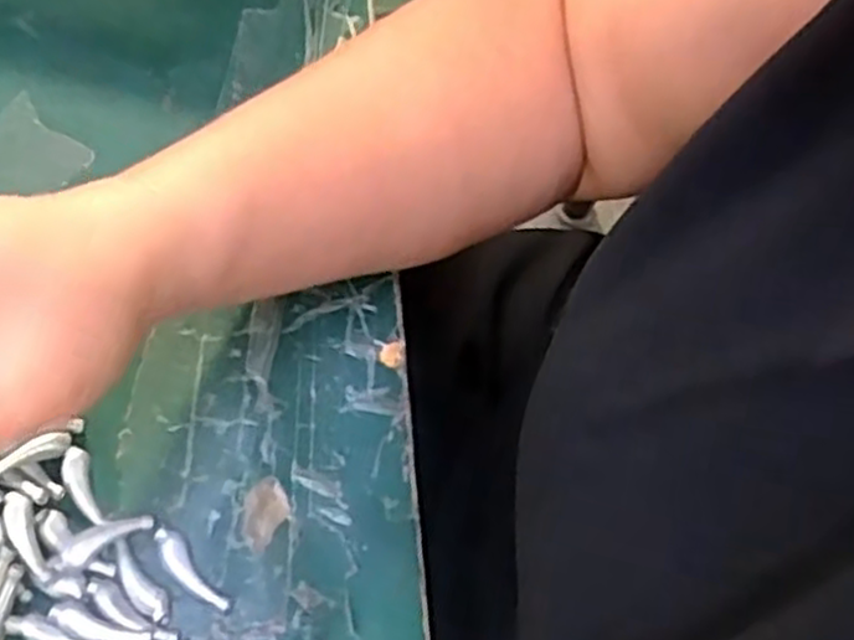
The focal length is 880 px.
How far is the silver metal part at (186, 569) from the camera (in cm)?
26.5
